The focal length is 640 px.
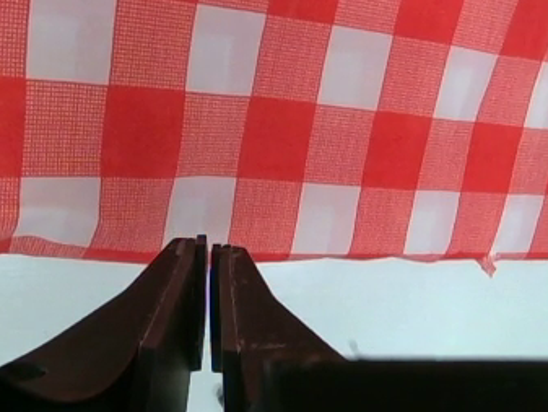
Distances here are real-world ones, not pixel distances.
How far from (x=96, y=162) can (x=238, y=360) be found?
15.8 centimetres

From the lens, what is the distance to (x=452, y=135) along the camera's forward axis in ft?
0.958

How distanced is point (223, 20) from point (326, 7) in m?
0.042

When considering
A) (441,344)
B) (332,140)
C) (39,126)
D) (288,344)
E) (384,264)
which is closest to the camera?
(288,344)

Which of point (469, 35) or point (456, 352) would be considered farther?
point (456, 352)

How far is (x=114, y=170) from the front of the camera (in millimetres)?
228

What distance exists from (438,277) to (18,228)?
0.220 metres

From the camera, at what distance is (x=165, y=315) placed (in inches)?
3.95

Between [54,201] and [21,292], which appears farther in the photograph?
[21,292]

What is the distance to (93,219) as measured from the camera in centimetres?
23.0

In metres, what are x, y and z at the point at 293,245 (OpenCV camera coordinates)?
(0.008, 0.016, 0.275)

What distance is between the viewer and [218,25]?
229mm

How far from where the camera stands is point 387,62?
0.264 meters

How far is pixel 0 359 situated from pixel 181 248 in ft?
0.522

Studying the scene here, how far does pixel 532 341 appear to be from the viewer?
0.411m

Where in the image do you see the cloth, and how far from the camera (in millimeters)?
[247,17], 232 millimeters

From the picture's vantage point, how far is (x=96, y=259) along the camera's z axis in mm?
245

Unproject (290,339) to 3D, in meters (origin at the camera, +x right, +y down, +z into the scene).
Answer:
(0.002, 0.018, 0.090)
